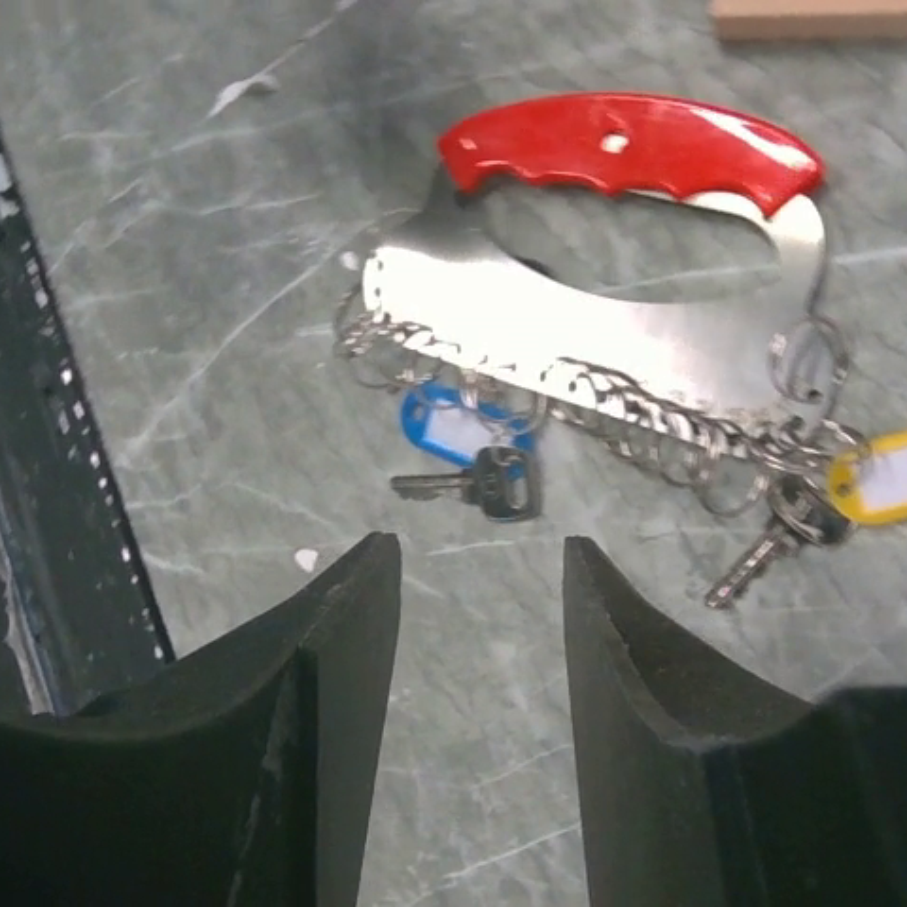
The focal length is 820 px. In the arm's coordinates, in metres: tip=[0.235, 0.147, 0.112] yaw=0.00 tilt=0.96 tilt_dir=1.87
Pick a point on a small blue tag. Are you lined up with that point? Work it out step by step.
Small blue tag: at (444, 429)
Going straight down, the gripper lands at: (629, 522)
Gap right in the image ~ -0.060 m
Gap up in the image ~ 0.029 m
Image right, in the arm's axes = (cos(yaw), sin(yaw)) = (cos(0.00), sin(0.00)) = (1.000, 0.000)
Image up, in the arm's axes = (-sin(yaw), cos(yaw)) = (0.000, 1.000)
Move = gap right * image right + gap up * image up = -0.060 * (1.000, 0.000) + 0.029 * (0.000, 1.000) = (-0.060, 0.029) m
New position = tip + move = (0.235, 0.147) + (-0.060, 0.029) = (0.175, 0.176) m
Distance to move = sqrt((-0.060)**2 + 0.029**2) = 0.067 m
Lined up (within 0.02 m)? 0.067 >= 0.02, so no
